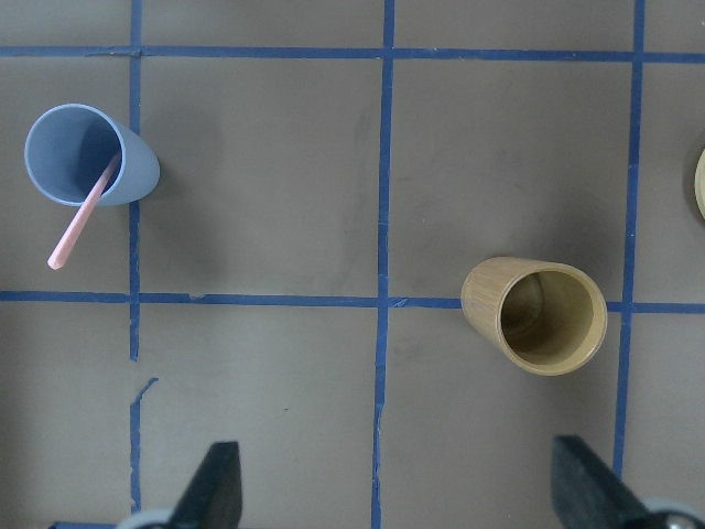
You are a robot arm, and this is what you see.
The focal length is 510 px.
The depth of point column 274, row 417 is 50.9cm.
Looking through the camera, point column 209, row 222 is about 49.8cm away.
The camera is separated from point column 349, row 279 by 49.9cm.
